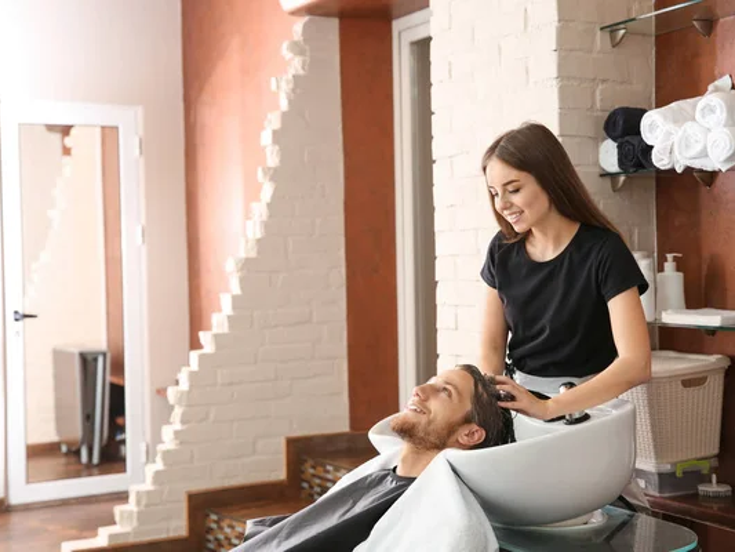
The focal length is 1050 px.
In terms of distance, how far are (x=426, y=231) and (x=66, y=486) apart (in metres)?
2.27

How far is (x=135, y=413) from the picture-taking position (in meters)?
5.36

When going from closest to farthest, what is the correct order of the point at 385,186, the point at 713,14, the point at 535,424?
the point at 535,424
the point at 713,14
the point at 385,186

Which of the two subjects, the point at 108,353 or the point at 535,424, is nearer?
the point at 535,424

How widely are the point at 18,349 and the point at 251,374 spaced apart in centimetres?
156

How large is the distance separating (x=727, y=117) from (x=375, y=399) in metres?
2.30

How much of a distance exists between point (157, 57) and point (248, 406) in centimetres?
219

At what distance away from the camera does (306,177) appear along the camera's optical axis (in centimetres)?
421

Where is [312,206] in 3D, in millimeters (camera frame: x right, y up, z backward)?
(-222, 280, -4223)

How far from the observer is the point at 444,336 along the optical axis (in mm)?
3239

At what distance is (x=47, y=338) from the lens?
5164 mm

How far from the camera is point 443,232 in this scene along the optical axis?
127 inches

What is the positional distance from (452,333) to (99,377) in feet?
8.67

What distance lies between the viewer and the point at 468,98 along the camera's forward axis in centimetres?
310

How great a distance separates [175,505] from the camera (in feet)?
13.4

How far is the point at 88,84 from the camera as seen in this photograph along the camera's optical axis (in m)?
5.27

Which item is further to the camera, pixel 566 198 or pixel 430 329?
pixel 430 329

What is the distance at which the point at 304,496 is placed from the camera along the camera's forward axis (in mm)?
4195

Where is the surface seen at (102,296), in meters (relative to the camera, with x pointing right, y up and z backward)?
(-1.34, -0.10, -5.31)

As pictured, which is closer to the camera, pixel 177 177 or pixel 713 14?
pixel 713 14

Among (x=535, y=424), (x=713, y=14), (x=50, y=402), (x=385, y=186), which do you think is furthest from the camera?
(x=50, y=402)

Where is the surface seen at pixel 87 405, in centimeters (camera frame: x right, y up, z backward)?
(-140, -65, -523)

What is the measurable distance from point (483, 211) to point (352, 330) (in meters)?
1.39
